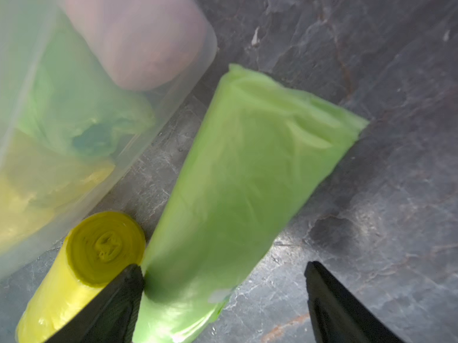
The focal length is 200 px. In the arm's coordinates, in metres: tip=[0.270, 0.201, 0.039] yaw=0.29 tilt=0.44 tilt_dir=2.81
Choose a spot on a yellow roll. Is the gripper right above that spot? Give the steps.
Yellow roll: at (105, 243)
Going straight down, the gripper lands at: (223, 280)
Offset right in the image ≈ -0.084 m
Offset up in the image ≈ -0.004 m
Image right, in the arm's axes = (cos(yaw), sin(yaw)) = (cos(0.29), sin(0.29)) = (0.958, 0.286)
Image up, in the arm's axes = (-sin(yaw), cos(yaw)) = (-0.286, 0.958)
Move = offset right * image right + offset up * image up = -0.084 * (0.958, 0.286) + (-0.004) * (-0.286, 0.958) = (-0.079, -0.028) m
New position = tip + move = (0.270, 0.201) + (-0.079, -0.028) = (0.191, 0.173) m
Length of the move = sqrt((-0.079)^2 + (-0.028)^2) = 0.084 m
Lined up (within 0.02 m)? 0.084 >= 0.02, so no
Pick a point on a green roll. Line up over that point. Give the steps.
Green roll: at (67, 100)
Going straight down, the gripper lands at: (223, 280)
Offset right in the image ≈ -0.063 m
Offset up in the image ≈ 0.076 m
Image right, in the arm's axes = (cos(yaw), sin(yaw)) = (cos(0.29), sin(0.29)) = (0.958, 0.286)
Image up, in the arm's axes = (-sin(yaw), cos(yaw)) = (-0.286, 0.958)
Move = offset right * image right + offset up * image up = -0.063 * (0.958, 0.286) + 0.076 * (-0.286, 0.958) = (-0.082, 0.055) m
New position = tip + move = (0.270, 0.201) + (-0.082, 0.055) = (0.188, 0.256) m
Length of the move = sqrt((-0.082)^2 + 0.055^2) = 0.099 m
Lined up to begin with (within 0.02 m)? 0.099 >= 0.02, so no
